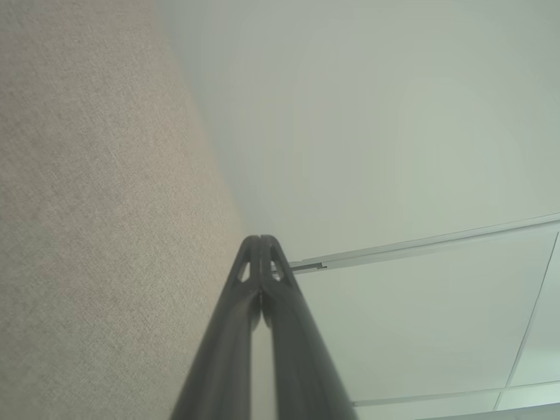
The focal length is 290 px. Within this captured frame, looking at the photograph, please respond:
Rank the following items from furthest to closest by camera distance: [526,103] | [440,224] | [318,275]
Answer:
[318,275], [440,224], [526,103]

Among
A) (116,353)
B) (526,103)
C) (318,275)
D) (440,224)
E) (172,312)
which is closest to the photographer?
(116,353)

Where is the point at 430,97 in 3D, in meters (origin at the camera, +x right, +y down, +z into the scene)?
(0.355, -0.267, 0.700)

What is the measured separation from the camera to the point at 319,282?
104.7 cm

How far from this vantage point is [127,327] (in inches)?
7.68

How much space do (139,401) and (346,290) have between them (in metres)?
0.944

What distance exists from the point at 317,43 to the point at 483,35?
1.152 ft

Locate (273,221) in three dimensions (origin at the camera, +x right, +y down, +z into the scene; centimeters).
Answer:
(-2.2, 3.8, 93.1)

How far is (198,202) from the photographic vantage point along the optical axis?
34.5 cm

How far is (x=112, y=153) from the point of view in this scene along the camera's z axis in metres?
0.216

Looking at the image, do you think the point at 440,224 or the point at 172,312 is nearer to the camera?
the point at 172,312

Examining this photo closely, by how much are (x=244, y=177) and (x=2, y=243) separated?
720mm

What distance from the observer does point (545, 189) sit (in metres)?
0.772

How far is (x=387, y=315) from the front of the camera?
1.064 m

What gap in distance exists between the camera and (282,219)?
925mm

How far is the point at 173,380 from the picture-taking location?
0.231 m

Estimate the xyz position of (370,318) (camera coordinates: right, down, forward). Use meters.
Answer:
(0.350, 0.422, 1.110)

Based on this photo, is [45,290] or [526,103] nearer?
[45,290]

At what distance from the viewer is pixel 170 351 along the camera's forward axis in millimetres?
233

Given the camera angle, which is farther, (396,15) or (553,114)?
(553,114)

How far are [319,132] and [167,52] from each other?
0.423 metres

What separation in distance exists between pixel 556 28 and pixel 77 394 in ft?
3.098

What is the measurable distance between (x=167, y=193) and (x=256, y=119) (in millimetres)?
498
